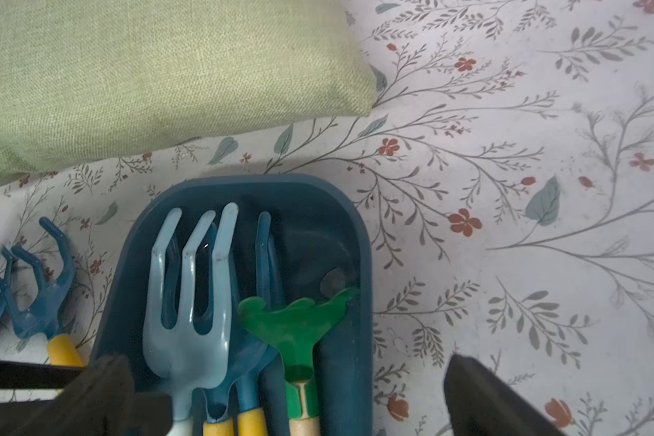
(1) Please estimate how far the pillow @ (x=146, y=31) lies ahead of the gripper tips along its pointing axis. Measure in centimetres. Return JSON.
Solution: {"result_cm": 19.4}
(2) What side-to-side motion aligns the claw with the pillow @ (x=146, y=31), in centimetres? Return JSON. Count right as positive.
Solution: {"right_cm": -10.0}
